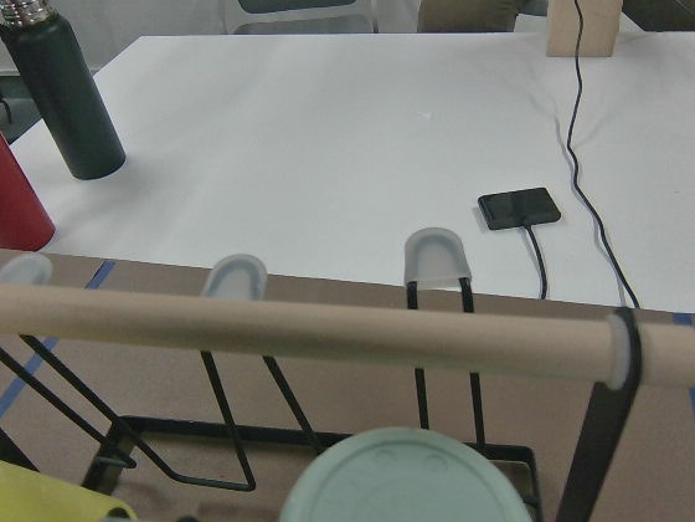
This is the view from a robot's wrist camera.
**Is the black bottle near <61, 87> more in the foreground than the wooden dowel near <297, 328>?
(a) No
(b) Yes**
a

